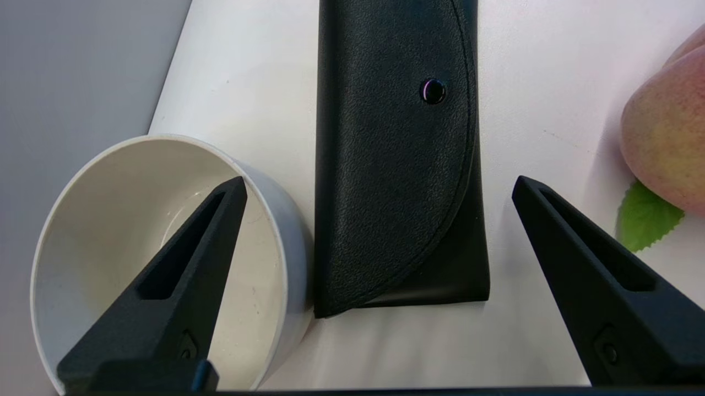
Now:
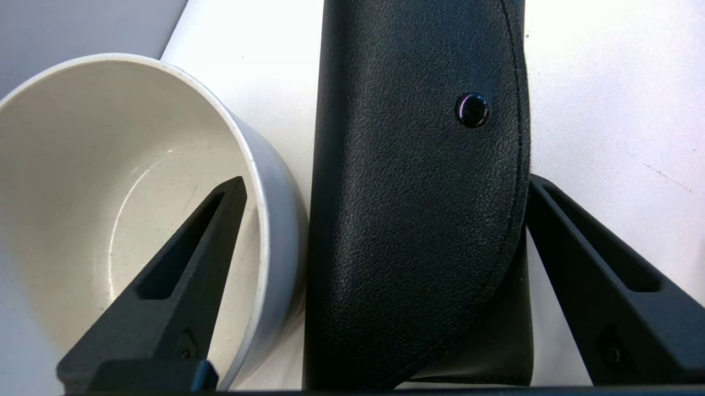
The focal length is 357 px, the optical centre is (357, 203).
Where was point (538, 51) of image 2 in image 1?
hidden
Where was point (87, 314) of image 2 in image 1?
hidden
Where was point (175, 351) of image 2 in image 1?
on the gripper
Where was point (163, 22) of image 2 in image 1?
[172, 59]
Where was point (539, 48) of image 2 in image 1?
hidden
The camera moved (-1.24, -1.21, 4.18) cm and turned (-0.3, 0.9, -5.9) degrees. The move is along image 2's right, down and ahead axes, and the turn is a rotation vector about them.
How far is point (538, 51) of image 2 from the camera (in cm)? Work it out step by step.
In image 1: hidden, so can't triangulate
Estimated depth ≈ 13.1 cm
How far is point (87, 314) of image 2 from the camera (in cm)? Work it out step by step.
In image 1: hidden, so can't triangulate
Estimated depth ≈ 13.8 cm
